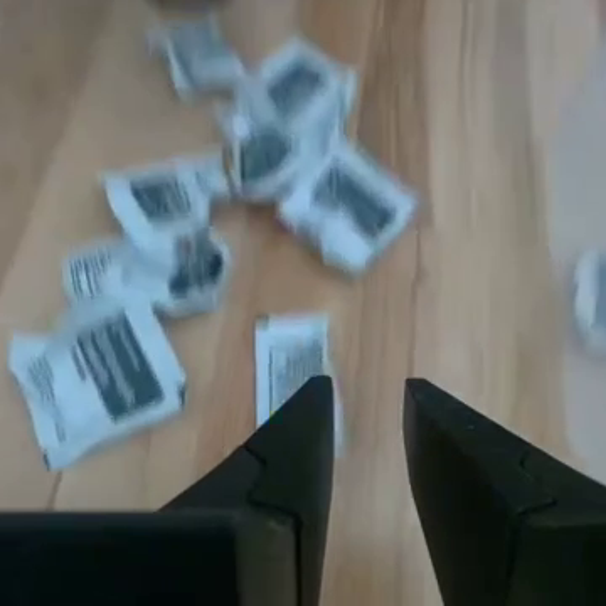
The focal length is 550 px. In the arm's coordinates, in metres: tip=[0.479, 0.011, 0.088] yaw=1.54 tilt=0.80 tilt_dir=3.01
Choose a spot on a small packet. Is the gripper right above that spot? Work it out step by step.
Small packet: at (347, 207)
Going straight down, the gripper lands at: (316, 469)
Error right in the picture: about 0.012 m
Error up in the picture: about 0.110 m
Picture right, in the arm's axes = (cos(yaw), sin(yaw)) = (cos(1.54), sin(1.54)) = (0.031, 1.000)
Picture up, in the arm's axes = (-sin(yaw), cos(yaw)) = (-1.000, 0.031)
Move = error right * picture right + error up * picture up = 0.012 * (0.031, 1.000) + 0.110 * (-1.000, 0.031) = (-0.110, 0.015) m
Target = tip + move = (0.479, 0.011) + (-0.110, 0.015) = (0.369, 0.026) m
Distance to move = sqrt((-0.110)^2 + 0.015^2) = 0.111 m
Lined up (within 0.02 m)? 0.111 >= 0.02, so no
